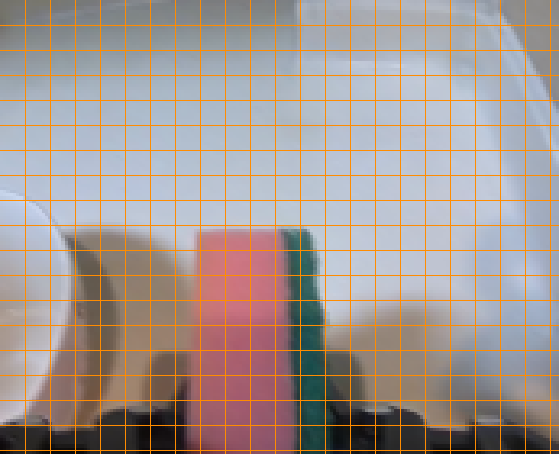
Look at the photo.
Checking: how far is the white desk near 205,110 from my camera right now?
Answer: It's 36.8 centimetres away.
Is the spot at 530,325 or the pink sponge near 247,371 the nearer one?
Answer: It looks like the pink sponge near 247,371 is nearer.
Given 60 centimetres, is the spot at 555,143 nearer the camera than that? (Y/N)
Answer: Y
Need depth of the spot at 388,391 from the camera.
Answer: The spot at 388,391 sits about 22.2 centimetres away.
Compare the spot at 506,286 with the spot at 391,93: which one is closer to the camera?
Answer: That would be the spot at 506,286.
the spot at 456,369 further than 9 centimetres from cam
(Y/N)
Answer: Y
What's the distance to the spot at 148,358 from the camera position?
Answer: Close to 23.9 centimetres.
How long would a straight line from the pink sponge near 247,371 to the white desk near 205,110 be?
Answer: I get 28.8 centimetres.
